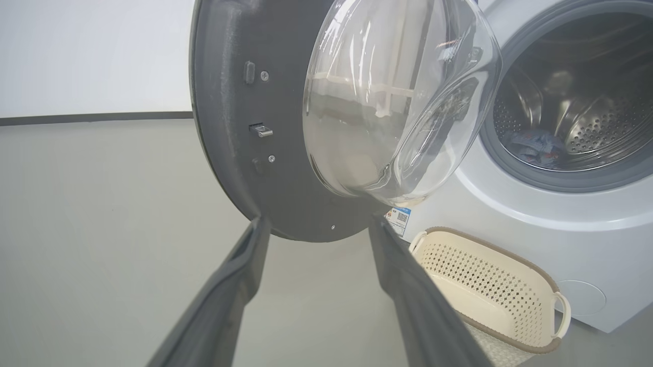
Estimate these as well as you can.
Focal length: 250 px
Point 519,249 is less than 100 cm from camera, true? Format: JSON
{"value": true}
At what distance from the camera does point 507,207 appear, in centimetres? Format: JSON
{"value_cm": 52.1}
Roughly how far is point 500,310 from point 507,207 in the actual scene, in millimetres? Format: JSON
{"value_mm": 238}
